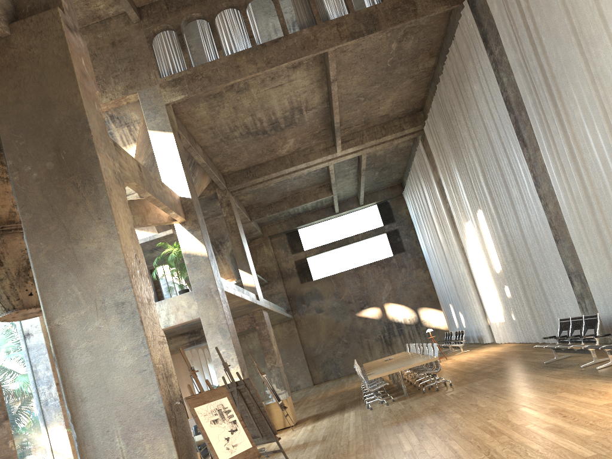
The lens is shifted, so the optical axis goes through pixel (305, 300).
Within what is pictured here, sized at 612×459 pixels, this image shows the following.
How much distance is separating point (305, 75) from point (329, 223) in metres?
43.8

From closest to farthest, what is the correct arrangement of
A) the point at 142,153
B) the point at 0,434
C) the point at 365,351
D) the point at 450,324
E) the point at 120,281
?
the point at 0,434, the point at 120,281, the point at 142,153, the point at 450,324, the point at 365,351

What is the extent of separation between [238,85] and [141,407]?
11.4 m

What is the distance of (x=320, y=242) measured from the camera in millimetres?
58745

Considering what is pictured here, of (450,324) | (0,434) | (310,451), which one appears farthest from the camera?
(450,324)

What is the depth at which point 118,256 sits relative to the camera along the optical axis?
602 cm

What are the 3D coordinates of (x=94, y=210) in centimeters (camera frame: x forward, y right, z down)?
(610, -246, -105)

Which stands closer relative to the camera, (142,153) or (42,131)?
(42,131)

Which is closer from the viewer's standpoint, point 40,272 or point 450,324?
point 40,272

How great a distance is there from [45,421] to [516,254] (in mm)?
13072

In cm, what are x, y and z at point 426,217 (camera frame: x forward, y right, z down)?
(2483, 569, -394)

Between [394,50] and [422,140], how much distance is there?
22.5 feet

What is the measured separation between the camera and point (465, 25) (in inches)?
516

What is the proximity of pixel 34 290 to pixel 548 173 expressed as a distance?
10256mm

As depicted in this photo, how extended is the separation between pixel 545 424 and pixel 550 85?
7.03 meters

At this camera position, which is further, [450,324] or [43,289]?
[450,324]

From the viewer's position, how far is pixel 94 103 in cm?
658

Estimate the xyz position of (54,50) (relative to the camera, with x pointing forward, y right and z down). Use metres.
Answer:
(6.31, -3.02, -3.00)

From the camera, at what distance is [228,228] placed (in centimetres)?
2055

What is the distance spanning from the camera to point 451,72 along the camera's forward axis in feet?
49.9

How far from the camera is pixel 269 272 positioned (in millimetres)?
29590

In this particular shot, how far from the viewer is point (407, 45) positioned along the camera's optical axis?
15.2 metres

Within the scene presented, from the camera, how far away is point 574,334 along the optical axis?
405 inches
